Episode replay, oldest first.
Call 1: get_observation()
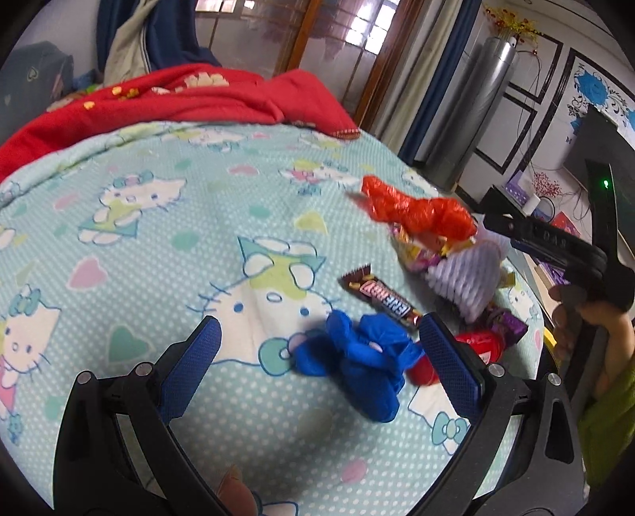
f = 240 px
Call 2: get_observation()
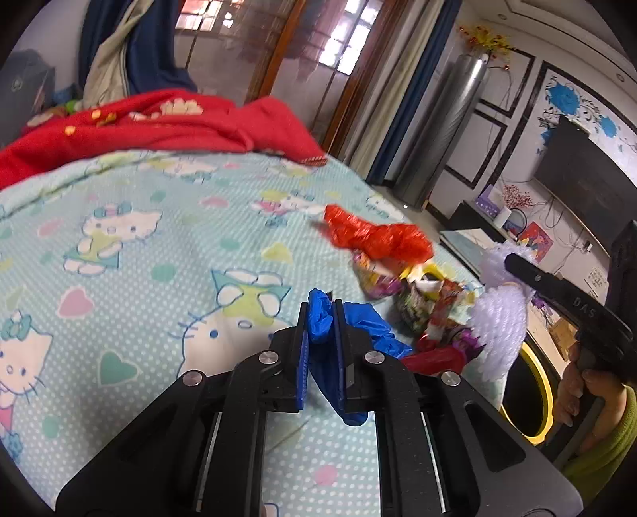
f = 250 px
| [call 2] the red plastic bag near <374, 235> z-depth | 299 mm |
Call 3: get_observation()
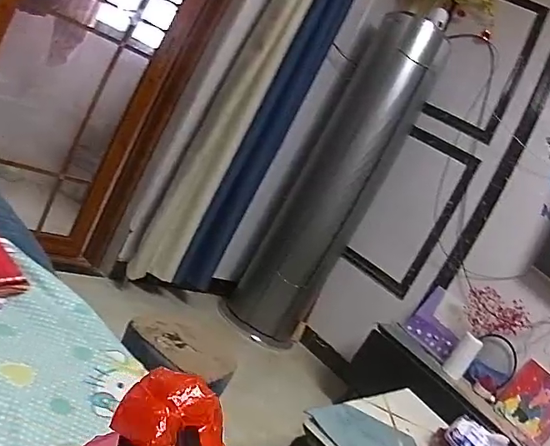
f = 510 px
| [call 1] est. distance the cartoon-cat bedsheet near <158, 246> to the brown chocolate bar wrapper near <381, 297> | 179 mm |
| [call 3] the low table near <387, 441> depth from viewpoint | 1048 mm |
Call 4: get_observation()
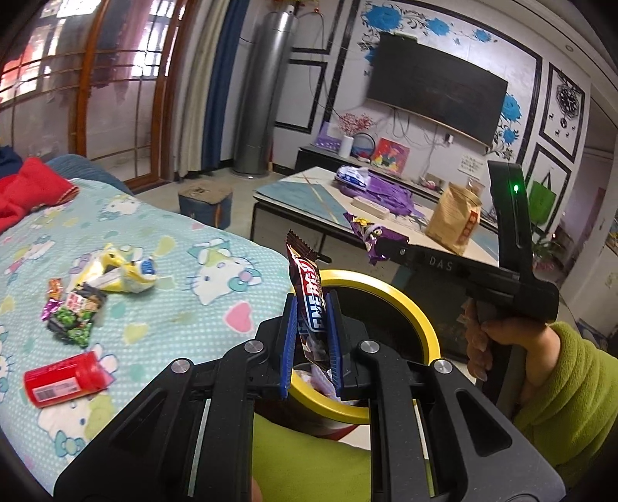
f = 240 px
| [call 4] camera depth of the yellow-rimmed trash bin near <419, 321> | 361 mm |
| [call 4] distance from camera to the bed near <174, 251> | 286 mm |
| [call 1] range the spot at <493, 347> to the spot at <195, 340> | 213 mm |
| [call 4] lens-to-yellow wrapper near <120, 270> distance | 197 mm |
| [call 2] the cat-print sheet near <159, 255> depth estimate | 194 mm |
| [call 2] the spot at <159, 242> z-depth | 205 mm |
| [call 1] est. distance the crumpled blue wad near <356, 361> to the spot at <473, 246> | 165 mm |
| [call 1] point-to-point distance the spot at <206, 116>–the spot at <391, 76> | 1980 mm |
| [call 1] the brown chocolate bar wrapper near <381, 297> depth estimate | 180 mm |
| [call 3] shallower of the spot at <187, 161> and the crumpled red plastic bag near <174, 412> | the crumpled red plastic bag near <174, 412> |
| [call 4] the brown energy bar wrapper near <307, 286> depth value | 123 mm |
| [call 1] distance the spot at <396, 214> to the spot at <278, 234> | 140 mm |
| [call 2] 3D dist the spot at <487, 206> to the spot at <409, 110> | 1144 mm |
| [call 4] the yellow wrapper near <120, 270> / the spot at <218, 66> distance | 2079 mm |
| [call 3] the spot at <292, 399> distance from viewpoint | 2062 mm |
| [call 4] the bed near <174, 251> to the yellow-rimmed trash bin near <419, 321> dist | 396 mm |
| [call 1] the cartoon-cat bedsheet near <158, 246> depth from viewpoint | 164 mm |
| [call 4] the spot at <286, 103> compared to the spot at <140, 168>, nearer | the spot at <140, 168> |
